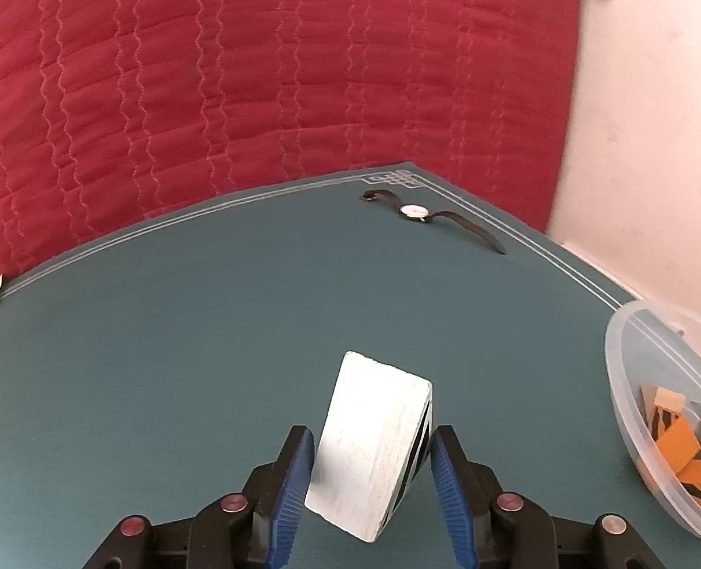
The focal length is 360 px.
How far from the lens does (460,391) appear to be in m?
0.195

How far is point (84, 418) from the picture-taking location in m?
0.170

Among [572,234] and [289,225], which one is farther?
[572,234]

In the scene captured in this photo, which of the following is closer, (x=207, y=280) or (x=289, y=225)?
(x=207, y=280)

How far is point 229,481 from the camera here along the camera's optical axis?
148mm

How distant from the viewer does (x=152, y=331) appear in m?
0.237

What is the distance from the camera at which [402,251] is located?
325 mm

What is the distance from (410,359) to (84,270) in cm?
35.1

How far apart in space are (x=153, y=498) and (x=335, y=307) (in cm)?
17.5

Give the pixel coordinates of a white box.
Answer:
[374, 445]

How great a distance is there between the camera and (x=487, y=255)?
1.068ft

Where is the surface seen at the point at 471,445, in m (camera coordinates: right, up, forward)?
(0.063, -0.083, 0.165)

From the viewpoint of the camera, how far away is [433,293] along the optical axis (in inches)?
10.75

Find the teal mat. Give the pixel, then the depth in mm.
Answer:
[142,399], 187 mm

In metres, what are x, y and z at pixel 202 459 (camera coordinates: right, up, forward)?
(-0.079, -0.087, 0.158)

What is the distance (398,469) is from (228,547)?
0.180 ft

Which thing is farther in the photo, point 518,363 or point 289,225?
point 289,225

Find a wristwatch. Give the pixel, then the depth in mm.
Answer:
(420,212), 382 mm

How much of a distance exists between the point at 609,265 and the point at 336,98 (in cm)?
74.0

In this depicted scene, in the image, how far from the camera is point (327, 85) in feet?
1.430
